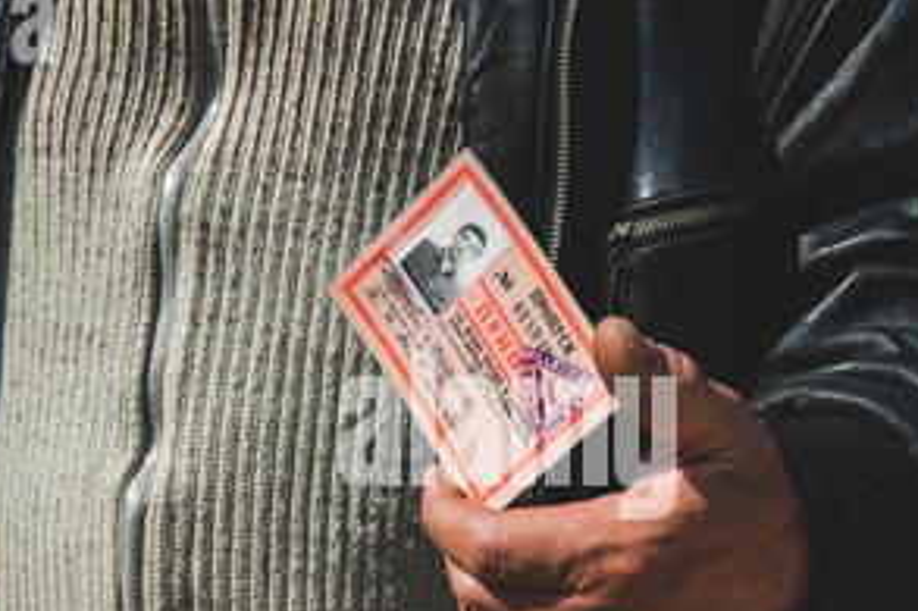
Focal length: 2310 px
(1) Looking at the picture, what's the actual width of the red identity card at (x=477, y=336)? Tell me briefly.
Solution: Around 6.6 cm across.
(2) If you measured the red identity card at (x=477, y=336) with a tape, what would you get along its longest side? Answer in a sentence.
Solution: I make the red identity card at (x=477, y=336) about 10.0 cm.
